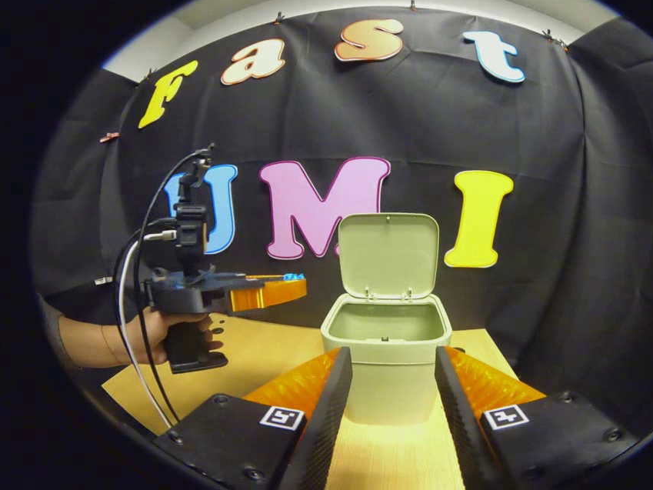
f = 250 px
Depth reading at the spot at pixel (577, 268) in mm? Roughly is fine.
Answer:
426
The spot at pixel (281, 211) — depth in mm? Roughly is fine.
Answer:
669
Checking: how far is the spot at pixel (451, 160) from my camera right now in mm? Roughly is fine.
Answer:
518
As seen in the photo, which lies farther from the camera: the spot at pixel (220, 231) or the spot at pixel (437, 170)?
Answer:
spot at pixel (220, 231)
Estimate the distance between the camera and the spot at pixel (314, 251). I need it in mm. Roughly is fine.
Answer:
689
